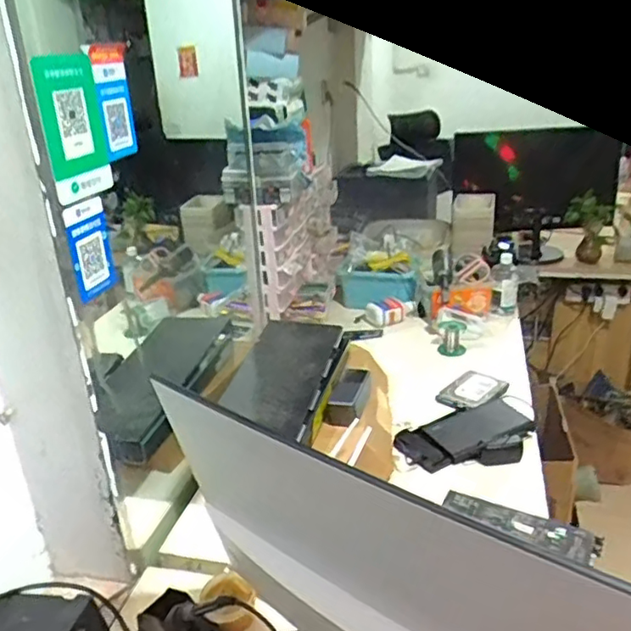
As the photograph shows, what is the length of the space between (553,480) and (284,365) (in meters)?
0.64

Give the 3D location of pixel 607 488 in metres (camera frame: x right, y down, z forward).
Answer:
(0.925, 0.549, 1.918)

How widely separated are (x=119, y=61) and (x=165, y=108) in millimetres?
2115

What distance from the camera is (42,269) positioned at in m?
0.68

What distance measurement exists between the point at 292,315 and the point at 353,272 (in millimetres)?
301

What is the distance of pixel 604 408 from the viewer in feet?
5.94

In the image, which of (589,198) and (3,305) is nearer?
(3,305)

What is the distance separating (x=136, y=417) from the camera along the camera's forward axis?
106.1 centimetres

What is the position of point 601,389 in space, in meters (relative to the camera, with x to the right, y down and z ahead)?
(0.866, 0.225, 1.833)

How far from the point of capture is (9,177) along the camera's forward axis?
62.7cm

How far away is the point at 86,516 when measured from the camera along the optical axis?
0.85m

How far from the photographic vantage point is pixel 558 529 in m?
0.82

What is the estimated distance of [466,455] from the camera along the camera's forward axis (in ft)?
3.55

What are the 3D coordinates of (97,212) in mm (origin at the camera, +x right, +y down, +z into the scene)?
(-256, -121, 714)

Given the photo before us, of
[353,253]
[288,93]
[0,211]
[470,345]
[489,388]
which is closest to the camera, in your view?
[0,211]

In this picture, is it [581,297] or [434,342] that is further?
[581,297]

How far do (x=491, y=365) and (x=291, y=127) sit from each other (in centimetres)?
72.2

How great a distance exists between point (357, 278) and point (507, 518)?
0.87 m

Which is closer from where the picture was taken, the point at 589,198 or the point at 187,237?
the point at 589,198

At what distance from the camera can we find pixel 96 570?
0.90 meters

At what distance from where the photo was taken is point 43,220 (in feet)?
2.12

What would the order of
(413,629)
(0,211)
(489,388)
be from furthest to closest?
1. (489,388)
2. (0,211)
3. (413,629)

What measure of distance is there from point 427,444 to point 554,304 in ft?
3.04
